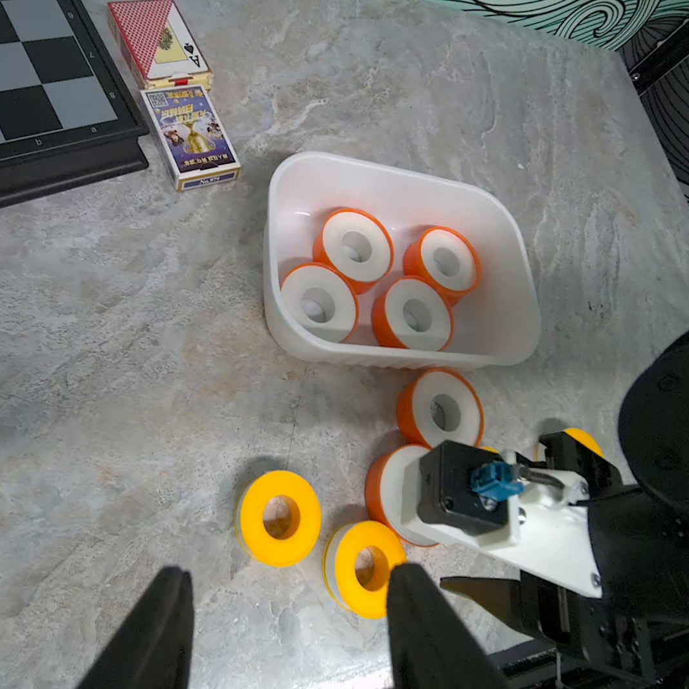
**What distance lies between the yellow roll located at x=280, y=551 and the tips of the gripper? Answer in centimetres. Roughly is fine.**
23

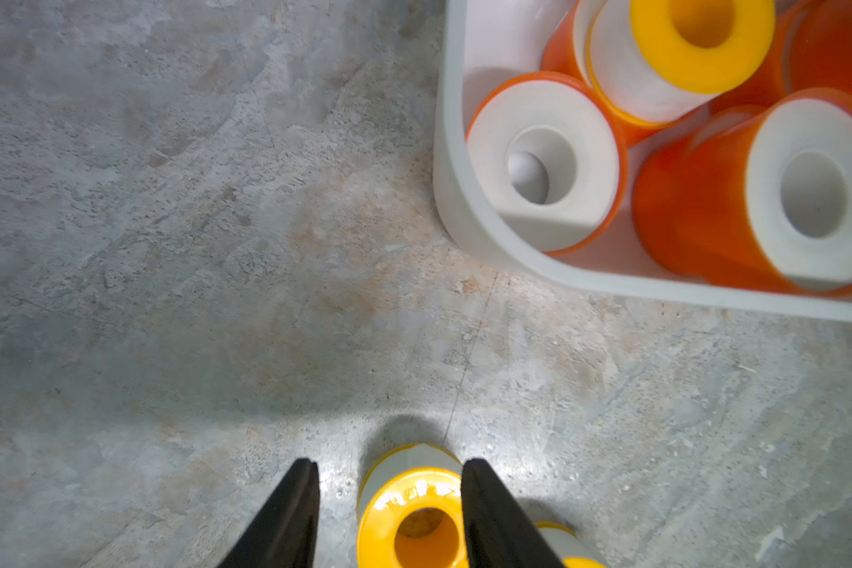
**What distance lies between the yellow roll located at x=410, y=503 and the tips of the gripper? Answer in centimetres. Roughly is fine.**
5

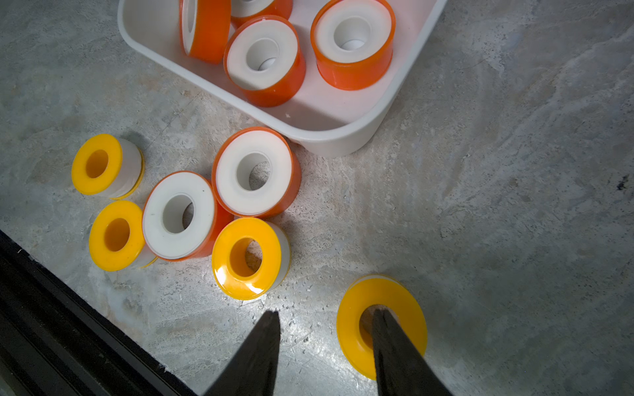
**What distance lies between the yellow roll located at x=117, y=246 and the tips of the gripper? Answer in centimetres. Roughly is fine.**
21

